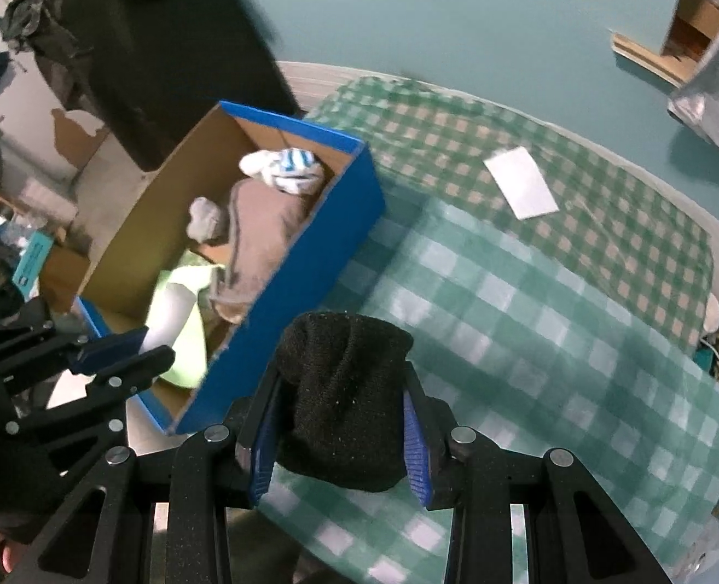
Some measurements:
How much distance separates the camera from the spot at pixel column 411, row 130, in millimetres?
820

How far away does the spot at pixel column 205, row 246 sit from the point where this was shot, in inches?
16.2

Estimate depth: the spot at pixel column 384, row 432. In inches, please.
3.9

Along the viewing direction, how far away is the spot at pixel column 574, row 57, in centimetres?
45.8

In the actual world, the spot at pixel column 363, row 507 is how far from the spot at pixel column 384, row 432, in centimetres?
24.5

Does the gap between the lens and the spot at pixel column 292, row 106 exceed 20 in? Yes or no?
yes

